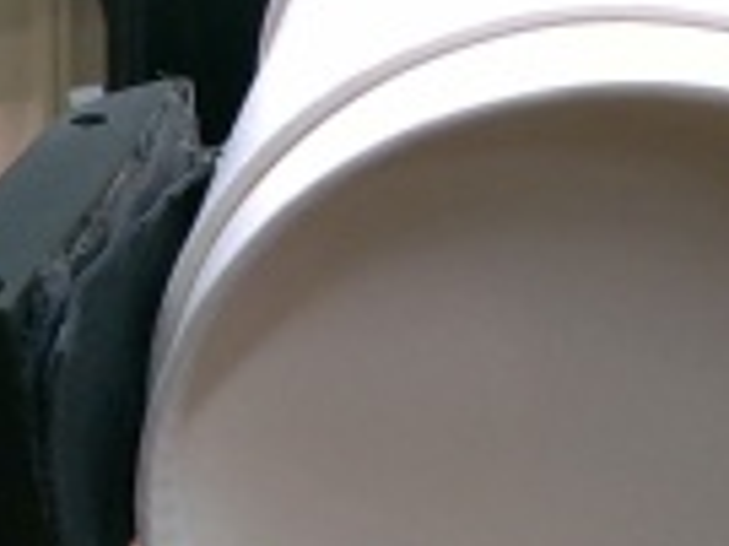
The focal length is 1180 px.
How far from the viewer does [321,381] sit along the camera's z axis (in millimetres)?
86

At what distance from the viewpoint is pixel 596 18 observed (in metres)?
0.077

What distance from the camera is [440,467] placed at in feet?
0.287

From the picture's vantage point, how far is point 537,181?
0.080m

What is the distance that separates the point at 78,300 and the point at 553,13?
0.121 ft

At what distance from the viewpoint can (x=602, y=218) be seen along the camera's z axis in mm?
80

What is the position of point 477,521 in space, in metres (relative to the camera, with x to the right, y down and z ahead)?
(0.009, 0.018, 0.089)

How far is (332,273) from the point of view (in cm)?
8.3

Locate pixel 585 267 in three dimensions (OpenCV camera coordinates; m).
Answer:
(0.016, 0.000, 0.082)

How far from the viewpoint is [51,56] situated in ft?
6.557

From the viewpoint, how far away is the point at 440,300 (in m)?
0.084

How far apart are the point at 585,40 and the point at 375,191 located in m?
0.018

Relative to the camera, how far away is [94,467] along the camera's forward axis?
85 mm

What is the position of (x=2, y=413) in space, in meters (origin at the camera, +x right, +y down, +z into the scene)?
(-0.022, 0.008, 0.076)

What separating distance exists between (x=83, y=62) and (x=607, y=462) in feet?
6.521
